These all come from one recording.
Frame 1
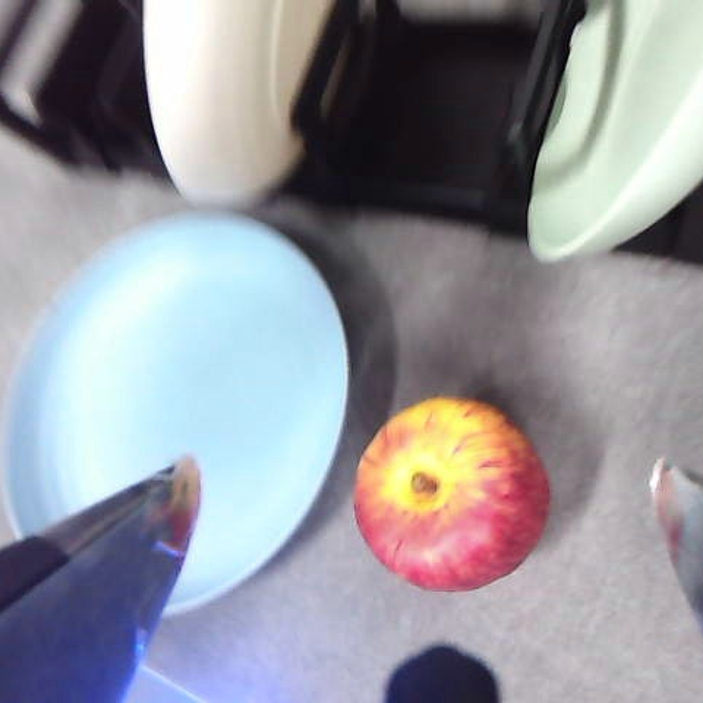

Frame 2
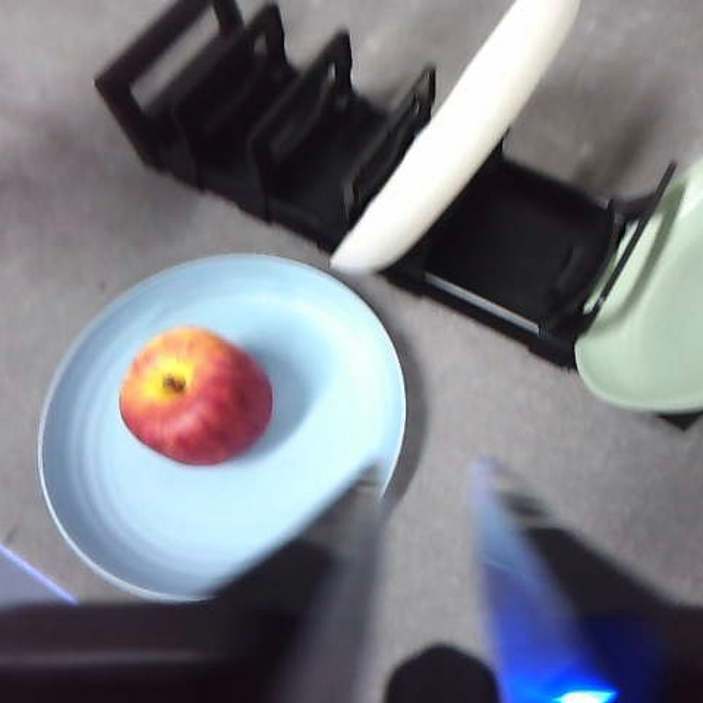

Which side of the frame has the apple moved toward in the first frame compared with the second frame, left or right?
right

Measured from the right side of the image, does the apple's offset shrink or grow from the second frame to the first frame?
shrink

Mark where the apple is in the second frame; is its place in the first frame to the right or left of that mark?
right

